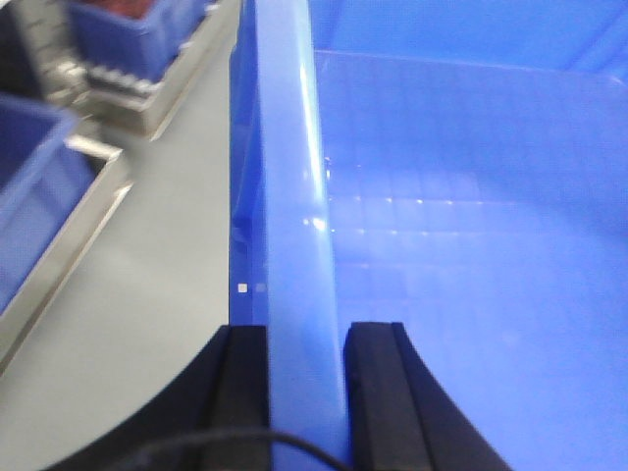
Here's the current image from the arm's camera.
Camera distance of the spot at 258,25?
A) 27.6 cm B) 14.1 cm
B) 14.1 cm
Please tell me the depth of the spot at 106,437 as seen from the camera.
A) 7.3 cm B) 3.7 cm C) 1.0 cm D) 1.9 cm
A) 7.3 cm
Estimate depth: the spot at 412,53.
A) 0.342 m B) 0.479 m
A) 0.342 m
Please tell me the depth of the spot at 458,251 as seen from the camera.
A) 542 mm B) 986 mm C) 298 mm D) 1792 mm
C) 298 mm
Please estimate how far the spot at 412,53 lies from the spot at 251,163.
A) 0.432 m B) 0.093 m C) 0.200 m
C) 0.200 m
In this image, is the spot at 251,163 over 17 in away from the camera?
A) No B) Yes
A) No
